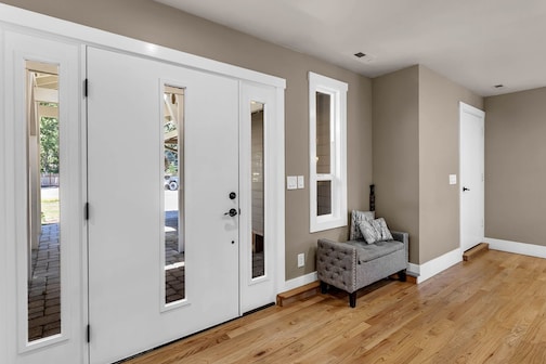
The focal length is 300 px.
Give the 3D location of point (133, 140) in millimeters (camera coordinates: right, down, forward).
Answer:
(-980, -298, 2185)

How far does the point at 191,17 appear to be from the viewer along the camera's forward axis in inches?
96.4

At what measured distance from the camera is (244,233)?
9.09 ft

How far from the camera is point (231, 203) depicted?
2.67 m

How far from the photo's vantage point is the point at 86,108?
2.01m

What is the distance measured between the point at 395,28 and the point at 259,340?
290cm

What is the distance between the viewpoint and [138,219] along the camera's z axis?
2214mm

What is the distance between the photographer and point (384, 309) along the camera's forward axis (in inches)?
113

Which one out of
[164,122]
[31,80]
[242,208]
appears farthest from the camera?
[242,208]

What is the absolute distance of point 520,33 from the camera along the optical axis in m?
2.59

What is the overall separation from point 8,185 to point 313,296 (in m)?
2.66

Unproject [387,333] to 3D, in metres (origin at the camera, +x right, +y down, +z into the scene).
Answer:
(0.95, 1.25, 2.44)

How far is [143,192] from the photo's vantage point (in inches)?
87.9

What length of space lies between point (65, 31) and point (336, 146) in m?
2.69

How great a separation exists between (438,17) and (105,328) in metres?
3.44

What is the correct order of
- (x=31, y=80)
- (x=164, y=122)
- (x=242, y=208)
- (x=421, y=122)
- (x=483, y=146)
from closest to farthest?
(x=31, y=80) < (x=164, y=122) < (x=242, y=208) < (x=421, y=122) < (x=483, y=146)

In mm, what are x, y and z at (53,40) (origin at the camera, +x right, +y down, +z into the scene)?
(-1337, -869, 1913)

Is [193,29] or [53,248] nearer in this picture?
[53,248]

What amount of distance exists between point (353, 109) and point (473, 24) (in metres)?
1.52

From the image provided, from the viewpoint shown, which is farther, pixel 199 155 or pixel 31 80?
pixel 199 155

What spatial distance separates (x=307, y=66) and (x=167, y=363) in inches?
117

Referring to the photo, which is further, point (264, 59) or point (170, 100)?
point (264, 59)

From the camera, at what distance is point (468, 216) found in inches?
177
